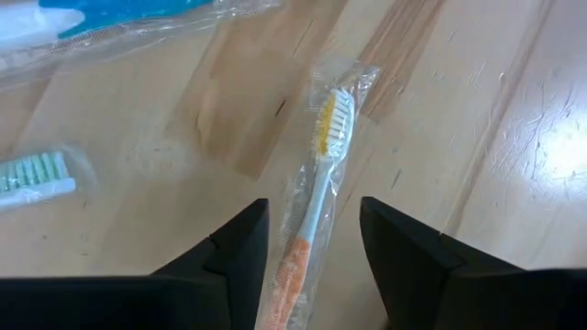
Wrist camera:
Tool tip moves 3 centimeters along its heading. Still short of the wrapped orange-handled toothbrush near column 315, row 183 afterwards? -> No
